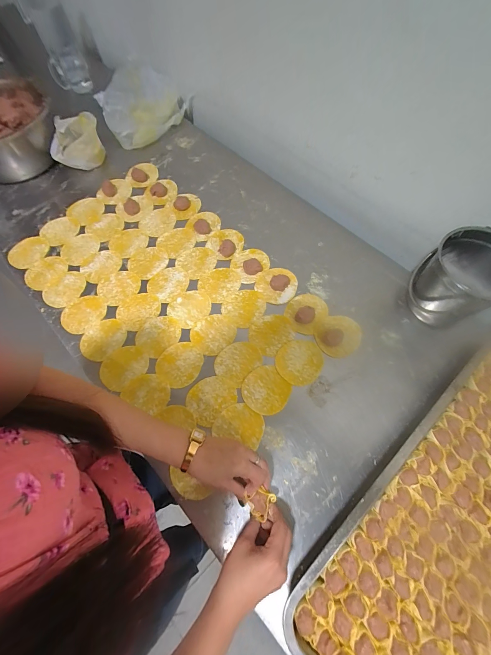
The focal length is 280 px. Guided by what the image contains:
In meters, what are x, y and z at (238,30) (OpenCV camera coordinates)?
(-0.015, -0.609, 0.565)

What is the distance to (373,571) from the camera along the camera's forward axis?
1.157ft

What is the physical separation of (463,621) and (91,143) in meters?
1.096

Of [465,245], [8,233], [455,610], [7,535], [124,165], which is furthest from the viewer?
[124,165]

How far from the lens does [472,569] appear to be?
0.355m

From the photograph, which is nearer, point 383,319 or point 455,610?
point 455,610

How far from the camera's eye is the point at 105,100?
746mm

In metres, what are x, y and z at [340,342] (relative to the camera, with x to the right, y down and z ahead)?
(0.172, 0.028, 0.500)

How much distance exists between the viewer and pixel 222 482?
0.381 m

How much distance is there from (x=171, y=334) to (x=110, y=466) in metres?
0.241

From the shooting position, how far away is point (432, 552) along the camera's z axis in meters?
0.354

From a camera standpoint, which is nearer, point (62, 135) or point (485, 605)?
point (485, 605)

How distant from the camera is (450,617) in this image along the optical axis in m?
0.336

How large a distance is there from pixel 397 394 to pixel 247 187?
22.90 inches

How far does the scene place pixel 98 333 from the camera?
534 mm

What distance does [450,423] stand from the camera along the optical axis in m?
0.421

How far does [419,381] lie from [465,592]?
272mm

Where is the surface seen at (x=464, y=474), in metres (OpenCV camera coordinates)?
(0.314, 0.211, 0.394)

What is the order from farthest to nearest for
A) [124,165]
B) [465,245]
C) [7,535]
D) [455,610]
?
[124,165]
[465,245]
[455,610]
[7,535]

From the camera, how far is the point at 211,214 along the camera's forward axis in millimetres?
649

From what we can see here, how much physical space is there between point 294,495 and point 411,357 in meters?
0.312

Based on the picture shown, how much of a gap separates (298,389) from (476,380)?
28.1 centimetres

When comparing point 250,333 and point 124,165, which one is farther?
point 124,165
